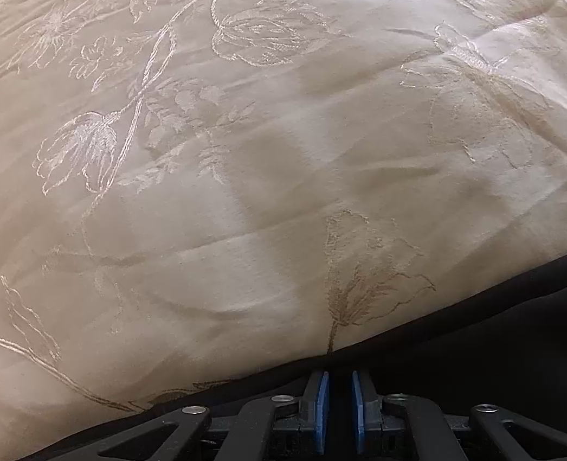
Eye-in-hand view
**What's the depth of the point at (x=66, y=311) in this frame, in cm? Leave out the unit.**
15.4

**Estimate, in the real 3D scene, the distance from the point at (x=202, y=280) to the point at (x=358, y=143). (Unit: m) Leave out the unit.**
0.082

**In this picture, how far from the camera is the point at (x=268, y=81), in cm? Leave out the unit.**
17.9

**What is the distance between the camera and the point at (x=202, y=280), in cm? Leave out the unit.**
15.1

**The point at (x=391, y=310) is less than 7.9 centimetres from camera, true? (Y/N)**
N.

